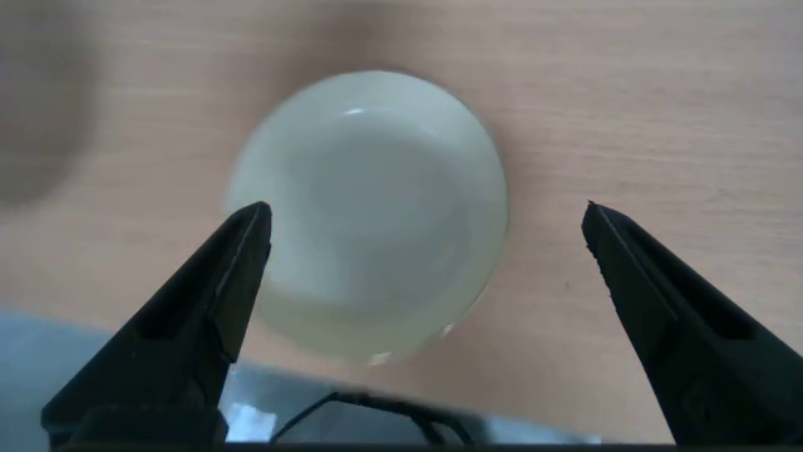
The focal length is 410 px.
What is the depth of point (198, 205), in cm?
22.8
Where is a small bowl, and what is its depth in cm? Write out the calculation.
Location: (370, 207)
Opposite edges: (336, 75), (408, 354)
Span in pixels = sqrt((408 - 336)^2 + (354 - 75)^2) = 288 px
Physical span ≈ 15.4 cm
Depth = focal length * physical span / span in pixels = 410 * 15.4 / 288 = 21.9 cm
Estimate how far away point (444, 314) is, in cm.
18.7
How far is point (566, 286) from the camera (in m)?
0.18
